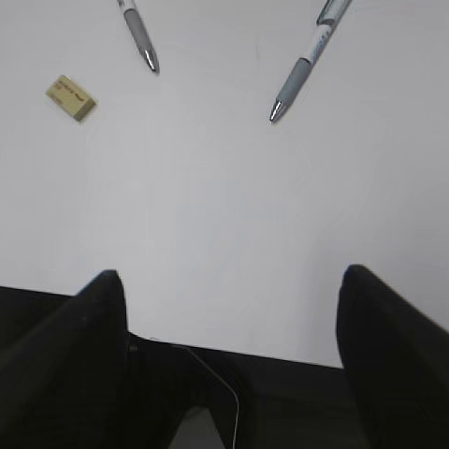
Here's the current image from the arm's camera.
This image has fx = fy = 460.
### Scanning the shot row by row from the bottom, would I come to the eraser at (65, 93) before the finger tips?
no

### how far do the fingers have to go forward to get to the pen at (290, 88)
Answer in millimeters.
260 millimeters

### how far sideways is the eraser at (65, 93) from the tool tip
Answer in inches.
5.0 inches to the left

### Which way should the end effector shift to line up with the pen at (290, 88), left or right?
right

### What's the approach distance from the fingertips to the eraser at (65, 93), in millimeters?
273 millimeters

